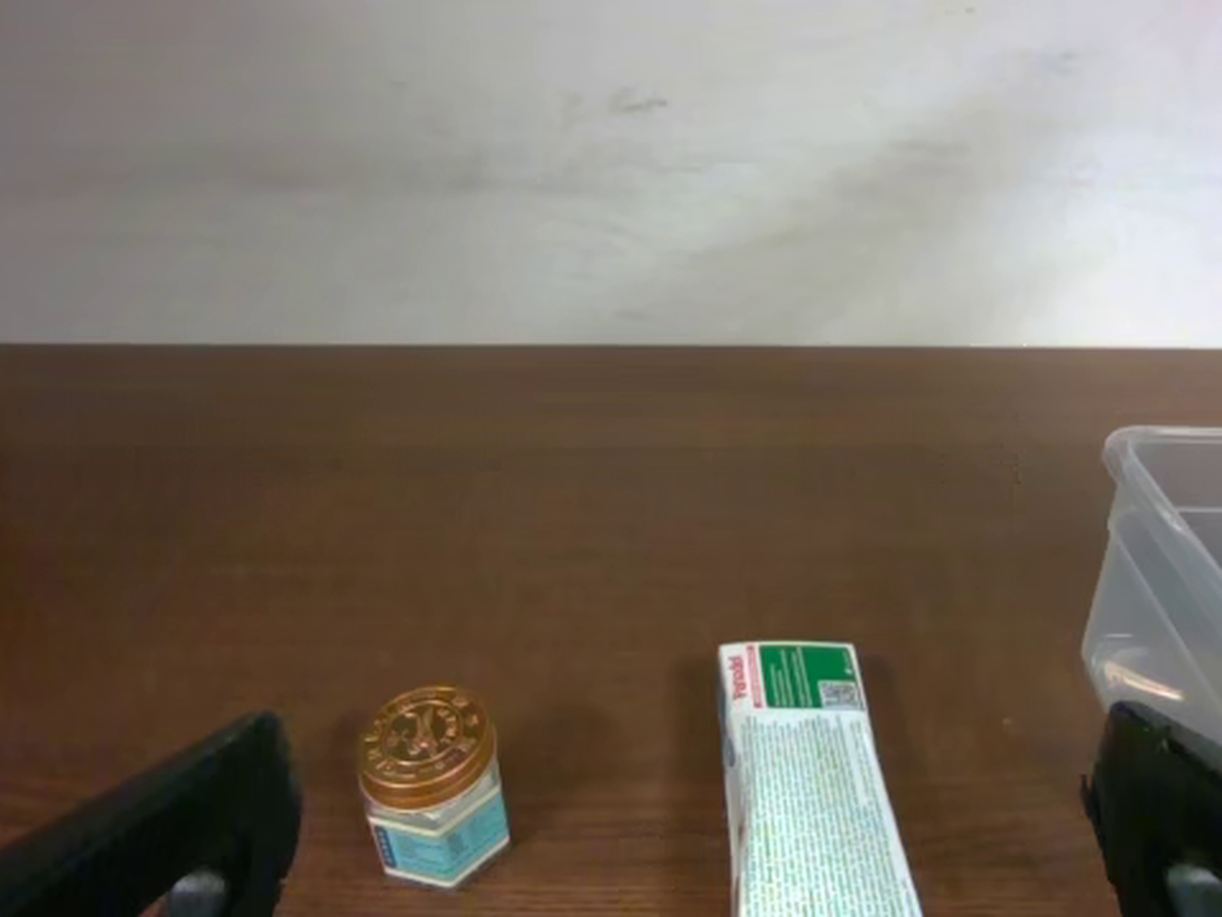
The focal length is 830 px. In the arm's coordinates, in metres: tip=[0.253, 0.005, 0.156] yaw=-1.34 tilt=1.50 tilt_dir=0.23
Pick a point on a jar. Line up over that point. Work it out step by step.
Jar: at (431, 780)
Where the gripper would land: below the picture
Offset right in the picture: about -0.076 m
Offset up in the picture: about 0.093 m
Picture right, in the arm's axes = (cos(yaw), sin(yaw)) = (cos(-1.34), sin(-1.34)) = (0.229, -0.973)
Picture up, in the arm's axes = (-sin(yaw), cos(yaw)) = (0.973, 0.229)
Move = offset right * picture right + offset up * picture up = -0.076 * (0.229, -0.973) + 0.093 * (0.973, 0.229) = (0.073, 0.095) m
New position = tip + move = (0.253, 0.005) + (0.073, 0.095) = (0.326, 0.100) m
Distance to move = sqrt(0.073^2 + 0.095^2) = 0.120 m
Already lined up (within 0.02 m)? 0.120 >= 0.02, so no
